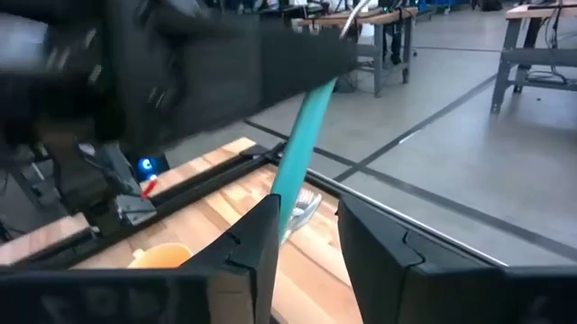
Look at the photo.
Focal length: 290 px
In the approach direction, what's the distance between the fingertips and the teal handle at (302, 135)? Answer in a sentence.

The approach depth from the fingertips to the teal handle at (302, 135) is about 0.010 m.

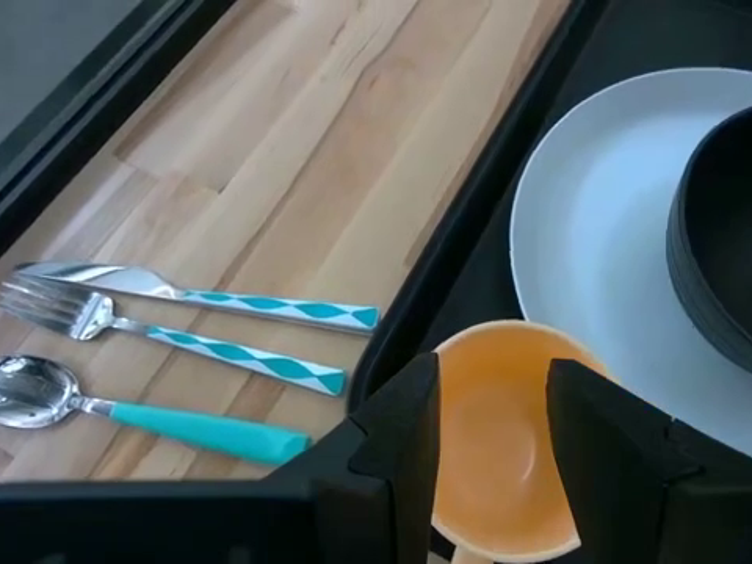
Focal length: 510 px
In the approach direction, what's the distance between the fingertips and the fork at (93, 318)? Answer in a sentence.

The approach depth from the fingertips to the fork at (93, 318) is about 0.175 m.

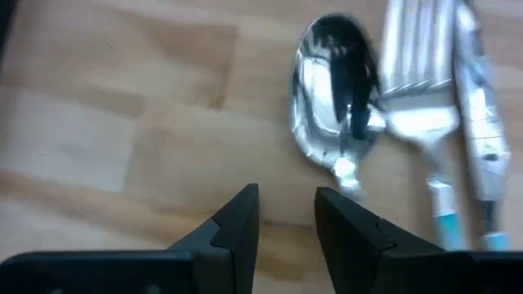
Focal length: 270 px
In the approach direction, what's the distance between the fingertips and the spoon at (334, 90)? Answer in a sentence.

The approach depth from the fingertips to the spoon at (334, 90) is about 0.010 m.

